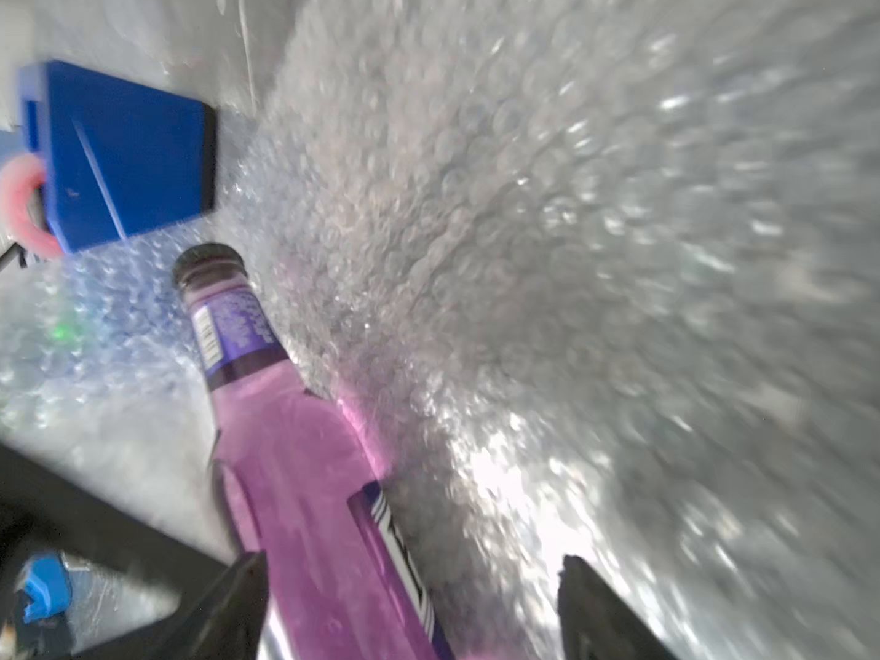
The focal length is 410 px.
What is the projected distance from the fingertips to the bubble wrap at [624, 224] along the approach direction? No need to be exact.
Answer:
about 4cm
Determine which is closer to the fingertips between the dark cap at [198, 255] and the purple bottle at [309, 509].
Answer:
the purple bottle
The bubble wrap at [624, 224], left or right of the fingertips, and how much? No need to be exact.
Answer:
right by 5cm
